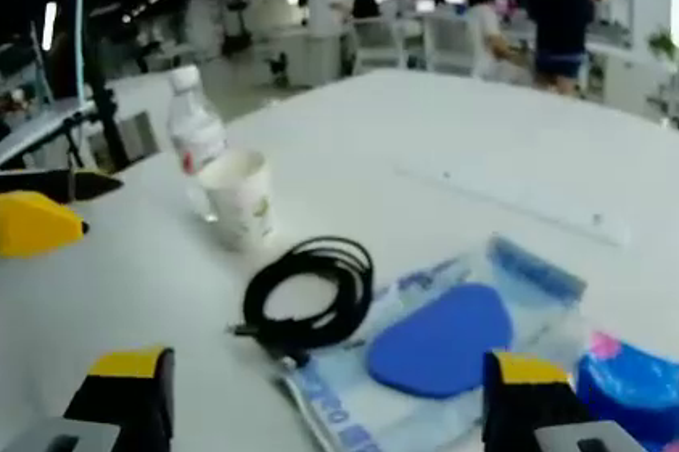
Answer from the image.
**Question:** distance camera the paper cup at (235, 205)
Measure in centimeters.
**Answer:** It's about 29.5 cm away.

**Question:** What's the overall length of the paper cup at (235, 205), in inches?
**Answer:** 3.9 in.

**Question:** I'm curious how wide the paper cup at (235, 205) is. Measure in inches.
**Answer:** It's about 2.2 in across.

